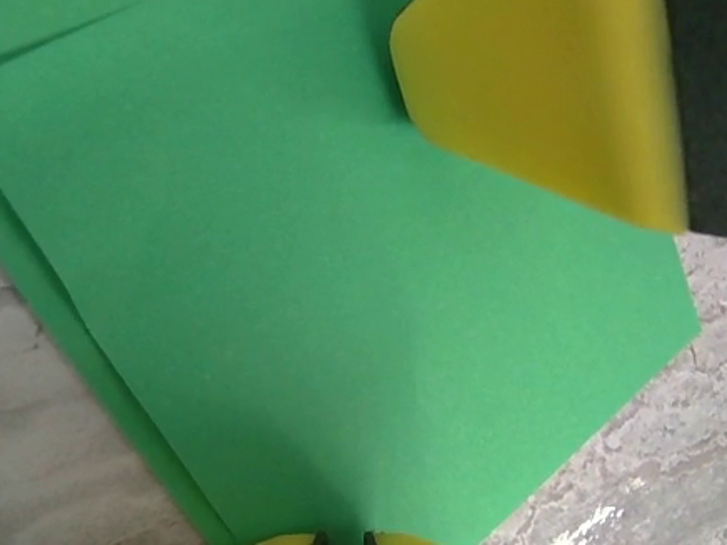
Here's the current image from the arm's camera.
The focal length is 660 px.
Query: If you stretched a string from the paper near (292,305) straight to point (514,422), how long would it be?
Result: 2 inches
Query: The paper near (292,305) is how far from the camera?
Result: 3 inches
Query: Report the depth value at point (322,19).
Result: 3 inches
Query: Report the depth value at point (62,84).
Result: 3 inches
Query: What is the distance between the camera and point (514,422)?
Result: 4 inches
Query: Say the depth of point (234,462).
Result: 3 inches
